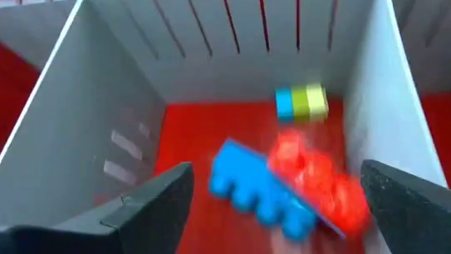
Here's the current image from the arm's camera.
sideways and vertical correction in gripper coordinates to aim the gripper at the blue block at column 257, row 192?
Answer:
Move 0.8 centimetres to the left and 9.8 centimetres down.
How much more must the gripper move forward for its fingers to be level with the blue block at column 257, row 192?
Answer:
The blue block at column 257, row 192 is 13.3 centimetres ahead.
